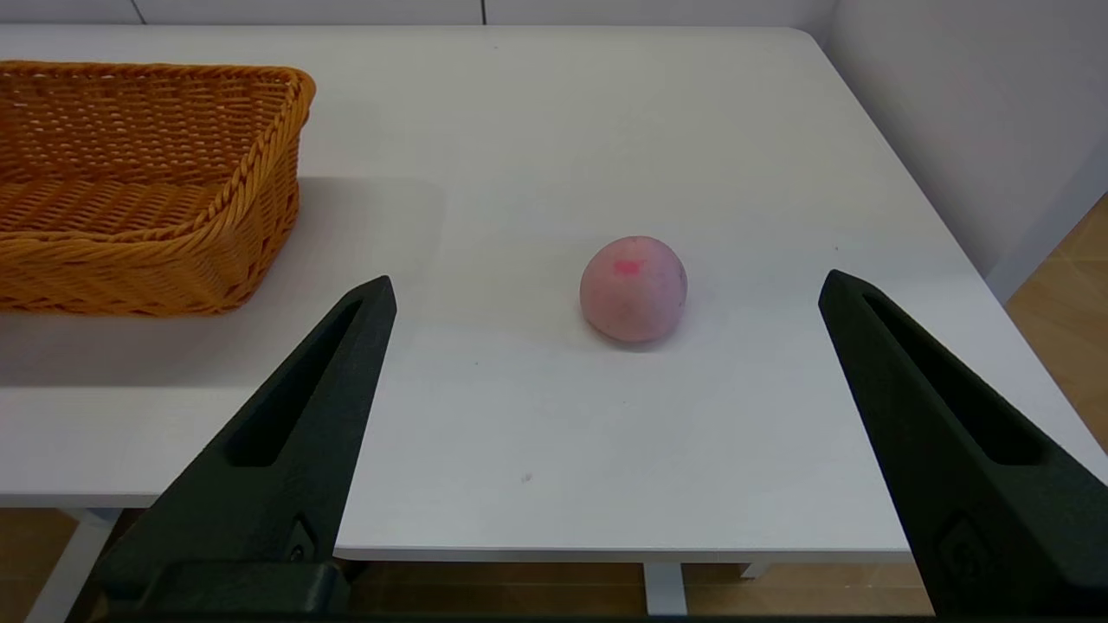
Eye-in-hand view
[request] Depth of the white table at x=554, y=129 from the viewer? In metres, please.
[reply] ~0.454m
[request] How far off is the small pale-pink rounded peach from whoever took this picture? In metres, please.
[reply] ~0.281m
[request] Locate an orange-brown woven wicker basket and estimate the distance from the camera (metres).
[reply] x=147, y=186, 0.402m
